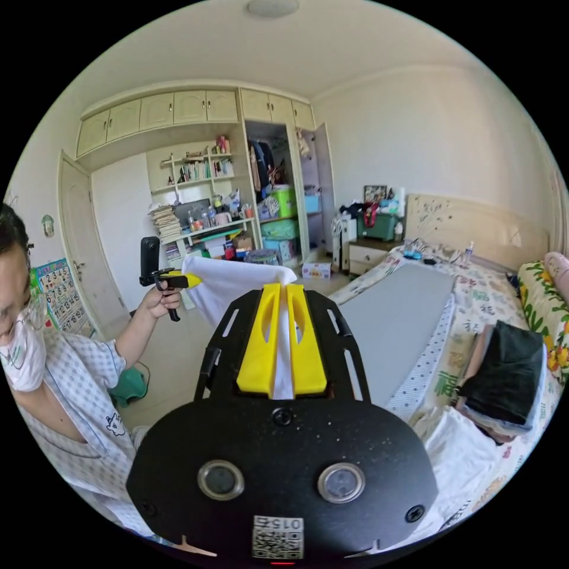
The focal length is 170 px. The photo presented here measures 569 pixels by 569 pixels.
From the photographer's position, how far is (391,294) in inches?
48.76

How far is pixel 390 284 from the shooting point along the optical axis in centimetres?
138.1

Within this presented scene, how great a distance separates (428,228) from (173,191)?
4778mm

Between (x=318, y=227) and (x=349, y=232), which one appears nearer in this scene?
(x=349, y=232)

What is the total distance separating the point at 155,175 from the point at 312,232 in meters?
3.865

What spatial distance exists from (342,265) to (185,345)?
10.196 feet

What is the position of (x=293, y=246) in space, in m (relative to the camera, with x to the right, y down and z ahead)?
(0.190, -1.056, 3.949)

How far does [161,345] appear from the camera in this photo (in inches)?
81.21

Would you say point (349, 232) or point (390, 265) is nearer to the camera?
point (390, 265)

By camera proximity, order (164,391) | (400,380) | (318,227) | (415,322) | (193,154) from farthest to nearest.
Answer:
(318,227)
(193,154)
(164,391)
(415,322)
(400,380)

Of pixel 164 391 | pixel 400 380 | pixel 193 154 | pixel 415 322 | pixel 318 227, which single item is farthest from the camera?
pixel 318 227

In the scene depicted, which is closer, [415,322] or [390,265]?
[415,322]

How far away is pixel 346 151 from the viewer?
2705 millimetres

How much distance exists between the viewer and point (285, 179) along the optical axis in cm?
345.0

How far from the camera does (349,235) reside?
9.463 feet

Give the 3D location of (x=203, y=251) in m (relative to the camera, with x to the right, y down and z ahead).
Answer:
(-1.612, -0.769, 3.019)

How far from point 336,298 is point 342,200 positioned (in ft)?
9.874

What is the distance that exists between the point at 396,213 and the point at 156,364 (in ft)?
14.238

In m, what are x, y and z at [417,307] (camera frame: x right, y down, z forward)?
(0.984, 0.127, 1.024)

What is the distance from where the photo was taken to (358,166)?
105.91 inches

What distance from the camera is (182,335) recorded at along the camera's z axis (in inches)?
88.42

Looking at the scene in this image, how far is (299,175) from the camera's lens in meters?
3.125

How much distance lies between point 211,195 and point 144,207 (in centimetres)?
141.7
